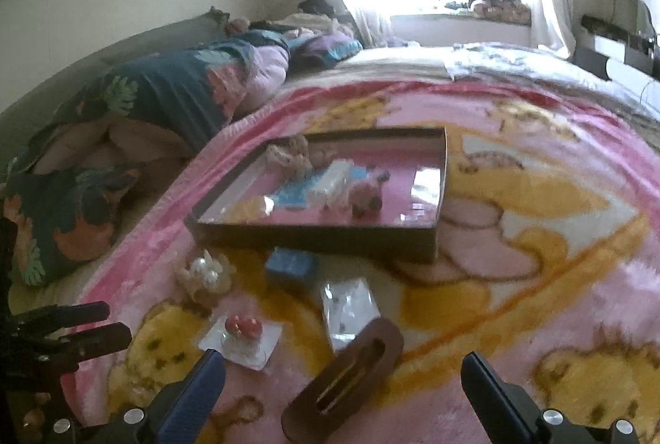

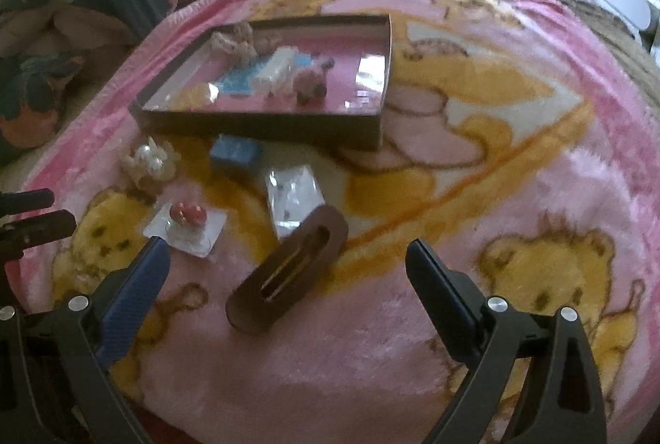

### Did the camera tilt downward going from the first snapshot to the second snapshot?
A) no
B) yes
B

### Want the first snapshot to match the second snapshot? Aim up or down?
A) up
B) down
B

